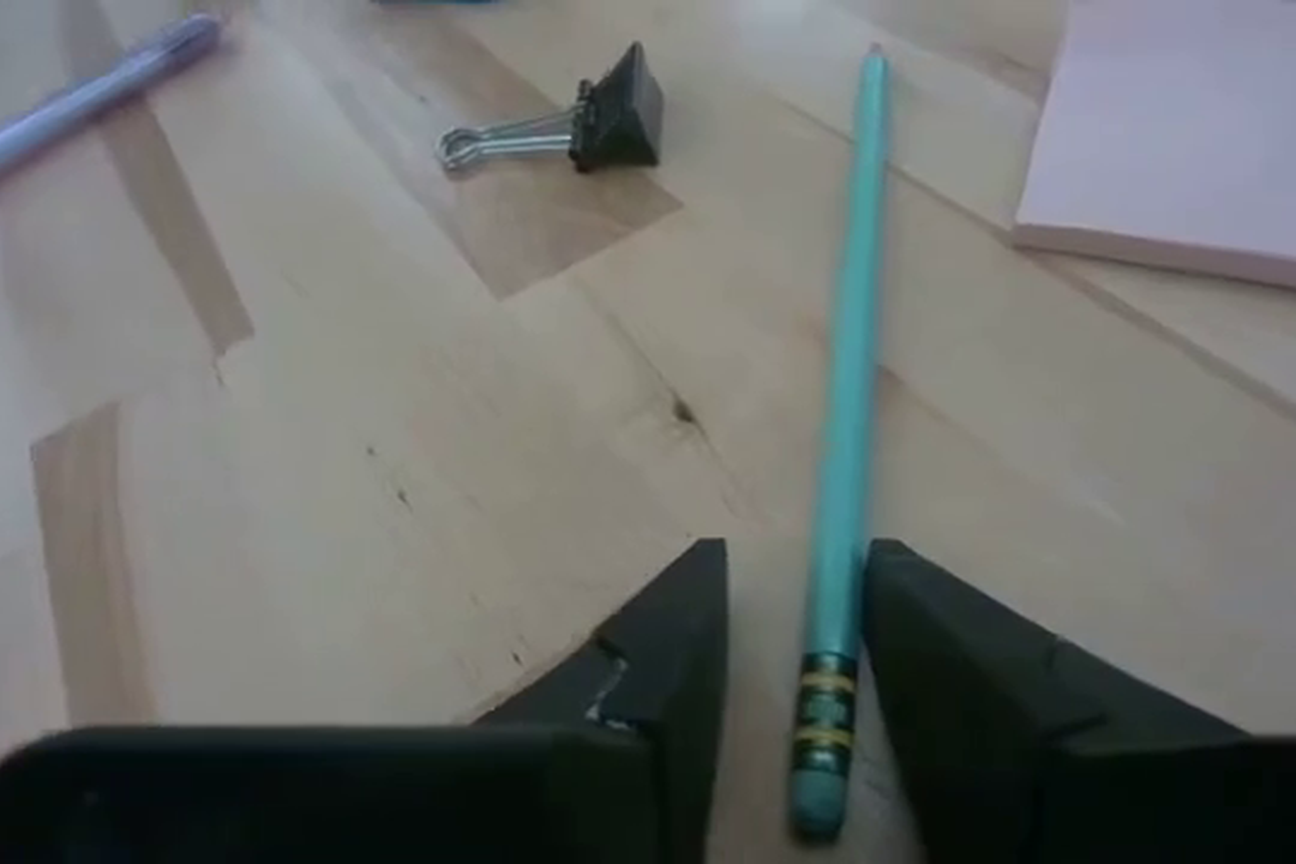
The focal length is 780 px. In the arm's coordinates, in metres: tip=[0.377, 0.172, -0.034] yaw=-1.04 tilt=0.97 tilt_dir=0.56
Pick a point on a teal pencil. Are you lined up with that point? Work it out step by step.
Teal pencil: pixel (846, 361)
Spot straight below the gripper: (802, 570)
Error right in the picture ~ 0.006 m
Error up in the picture ~ 0.023 m
Picture right, in the arm's axes = (cos(yaw), sin(yaw)) = (cos(-1.04), sin(-1.04)) = (0.506, -0.862)
Picture up, in the arm's axes = (-sin(yaw), cos(yaw)) = (0.862, 0.506)
Move = error right * picture right + error up * picture up = 0.006 * (0.506, -0.862) + 0.023 * (0.862, 0.506) = (0.023, 0.006) m
New position = tip + move = (0.377, 0.172) + (0.023, 0.006) = (0.400, 0.178) m
Distance to move = sqrt(0.023**2 + 0.006**2) = 0.024 m
Lined up (within 0.02 m)? 0.024 >= 0.02, so no
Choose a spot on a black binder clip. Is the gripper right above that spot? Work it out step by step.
Black binder clip: pixel (586, 121)
Spot straight below the gripper: (802, 570)
Error right in the picture ~ -0.036 m
Error up in the picture ~ 0.084 m
Picture right, in the arm's axes = (cos(yaw), sin(yaw)) = (cos(-1.04), sin(-1.04)) = (0.506, -0.862)
Picture up, in the arm's axes = (-sin(yaw), cos(yaw)) = (0.862, 0.506)
Move = error right * picture right + error up * picture up = -0.036 * (0.506, -0.862) + 0.084 * (0.862, 0.506) = (0.054, 0.074) m
New position = tip + move = (0.377, 0.172) + (0.054, 0.074) = (0.431, 0.246) m
Distance to move = sqrt(0.054**2 + 0.074**2) = 0.092 m
Lined up (within 0.02 m)? 0.092 >= 0.02, so no
